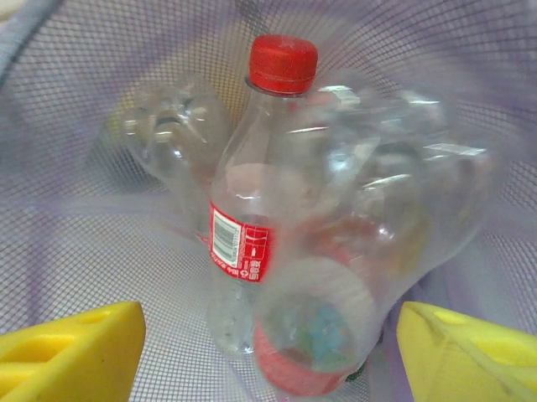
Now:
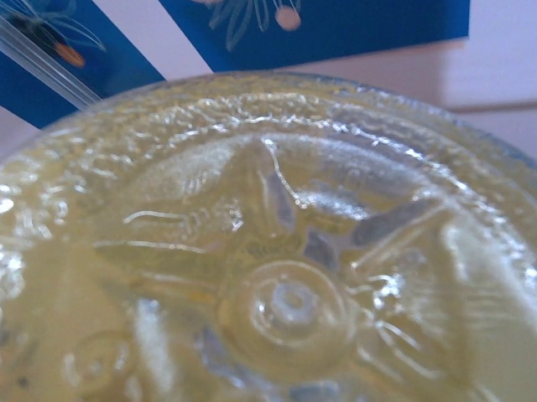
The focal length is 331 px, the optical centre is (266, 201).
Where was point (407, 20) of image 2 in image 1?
out of view
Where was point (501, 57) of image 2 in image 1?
out of view
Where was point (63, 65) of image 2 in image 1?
out of view
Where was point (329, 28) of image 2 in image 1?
out of view
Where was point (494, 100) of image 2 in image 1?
out of view
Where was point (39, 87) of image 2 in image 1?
out of view
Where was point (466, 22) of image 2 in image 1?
out of view
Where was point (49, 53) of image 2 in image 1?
out of view
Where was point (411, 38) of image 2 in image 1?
out of view
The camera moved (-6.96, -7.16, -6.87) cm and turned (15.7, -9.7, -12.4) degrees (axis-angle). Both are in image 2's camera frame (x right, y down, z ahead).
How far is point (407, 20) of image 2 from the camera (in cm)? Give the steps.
In image 1: out of view, so can't triangulate
Depth ≈ 42.8 cm
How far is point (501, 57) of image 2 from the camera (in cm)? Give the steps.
In image 1: out of view, so can't triangulate
Depth ≈ 43.8 cm
